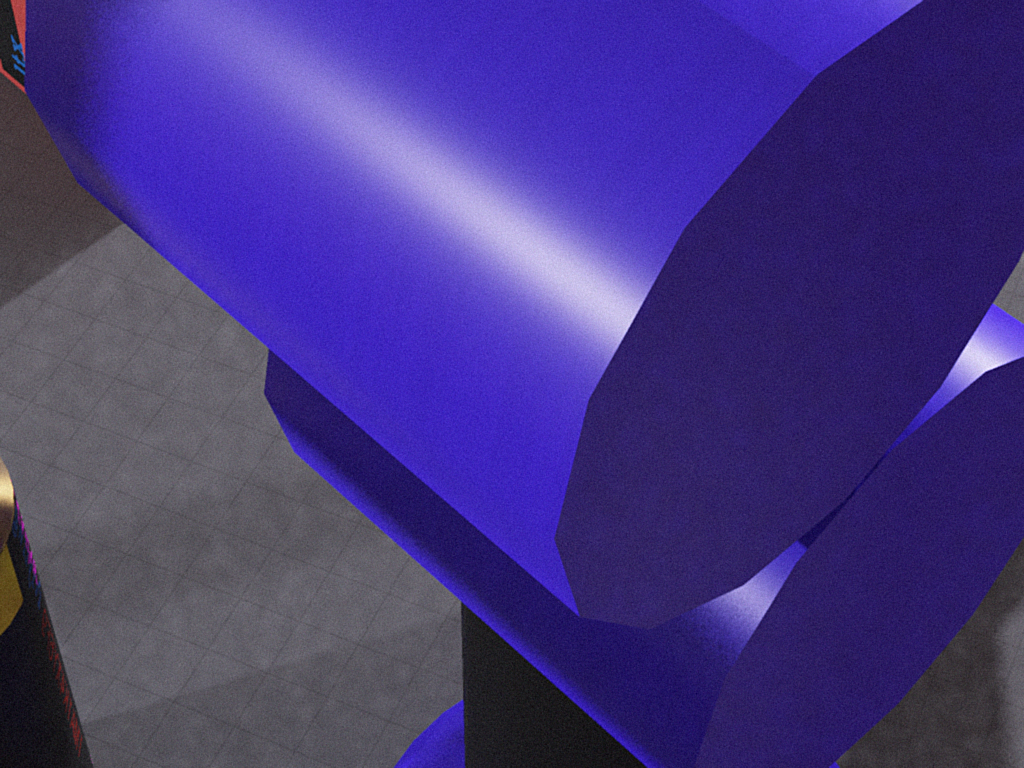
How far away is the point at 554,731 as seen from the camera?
35.7 cm

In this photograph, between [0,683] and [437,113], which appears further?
[0,683]

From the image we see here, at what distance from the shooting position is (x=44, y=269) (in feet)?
2.03

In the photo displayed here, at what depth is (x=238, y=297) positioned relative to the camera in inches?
10.00

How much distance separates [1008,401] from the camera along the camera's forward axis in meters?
0.30

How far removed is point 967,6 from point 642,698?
120 millimetres

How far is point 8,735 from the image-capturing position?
0.42m

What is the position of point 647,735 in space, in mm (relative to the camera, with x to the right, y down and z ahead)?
(19, 50, 301)

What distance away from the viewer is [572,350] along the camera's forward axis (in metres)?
0.21

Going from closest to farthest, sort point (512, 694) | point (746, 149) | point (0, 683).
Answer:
1. point (746, 149)
2. point (512, 694)
3. point (0, 683)

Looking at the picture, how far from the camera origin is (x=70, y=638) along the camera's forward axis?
21.06 inches

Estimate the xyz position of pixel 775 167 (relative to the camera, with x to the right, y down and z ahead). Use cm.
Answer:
(2.6, -2.1, 20.7)

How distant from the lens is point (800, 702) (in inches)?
12.33

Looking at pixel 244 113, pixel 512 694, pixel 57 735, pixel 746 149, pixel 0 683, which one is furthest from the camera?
pixel 57 735

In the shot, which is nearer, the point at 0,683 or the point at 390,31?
the point at 390,31

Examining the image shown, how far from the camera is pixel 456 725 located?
479 mm

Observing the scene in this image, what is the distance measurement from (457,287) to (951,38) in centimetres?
5.7

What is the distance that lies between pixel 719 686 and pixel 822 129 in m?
0.10

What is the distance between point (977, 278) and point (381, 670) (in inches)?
11.55

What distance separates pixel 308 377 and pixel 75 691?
0.29 metres

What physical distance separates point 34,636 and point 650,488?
0.22m

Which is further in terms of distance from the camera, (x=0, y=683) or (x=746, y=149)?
(x=0, y=683)

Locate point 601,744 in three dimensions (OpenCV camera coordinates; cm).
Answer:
(1.5, 6.0, 35.3)
